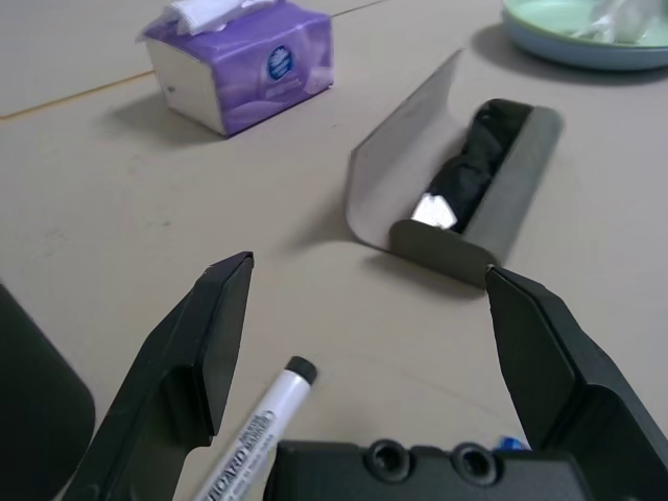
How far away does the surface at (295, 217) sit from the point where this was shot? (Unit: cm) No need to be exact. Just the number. 25
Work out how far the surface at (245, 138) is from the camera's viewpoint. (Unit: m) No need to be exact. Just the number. 0.31
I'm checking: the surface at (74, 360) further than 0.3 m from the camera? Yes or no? No
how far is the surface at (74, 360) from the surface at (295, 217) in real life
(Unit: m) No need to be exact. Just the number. 0.13
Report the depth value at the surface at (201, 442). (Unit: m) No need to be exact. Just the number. 0.09
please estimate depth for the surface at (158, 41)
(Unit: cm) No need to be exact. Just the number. 30
